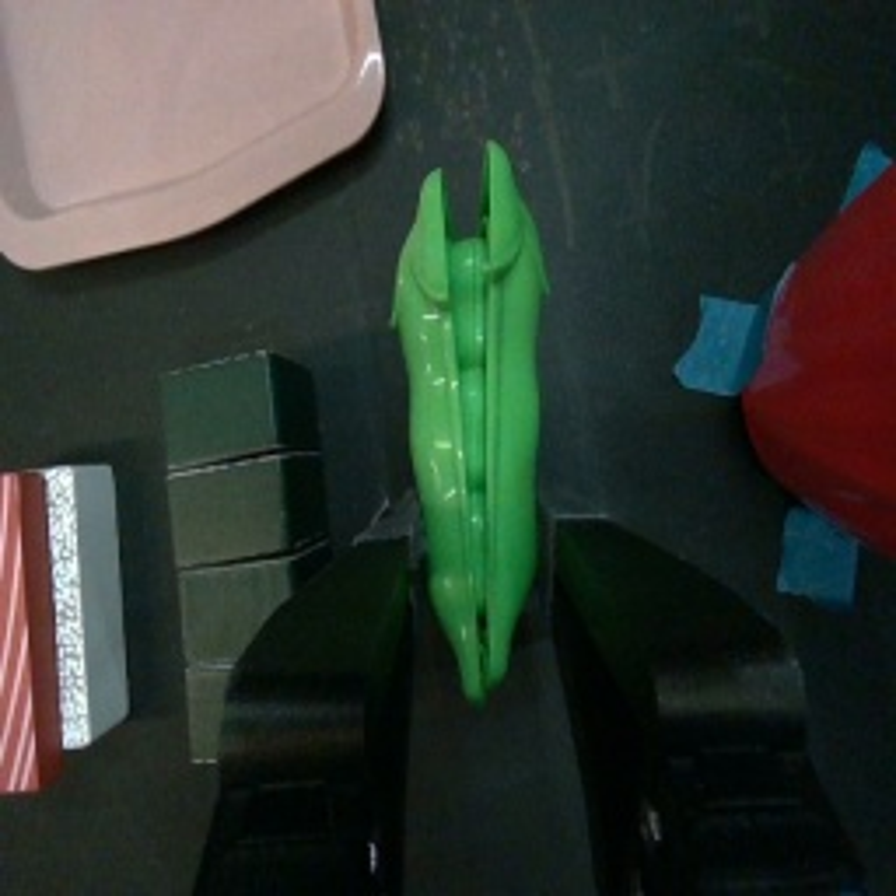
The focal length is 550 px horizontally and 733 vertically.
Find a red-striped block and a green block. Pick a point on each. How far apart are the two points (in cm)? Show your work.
Red-striped block: pixel (29, 687), depth: about 16.8 cm
Green block: pixel (260, 404), depth: about 16.1 cm
Difference in the image plane: about 9.9 cm
Depth difference = 16.8 - 16.1 = 0.7 cm
Straight-line distance = sqrt(difference in the image plane^2 + depth difference^2) = sqrt(9.9^2 + 0.7^2) = 9.9 cm
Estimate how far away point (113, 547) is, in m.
0.198
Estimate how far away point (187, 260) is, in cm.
20.3
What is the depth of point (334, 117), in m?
0.189
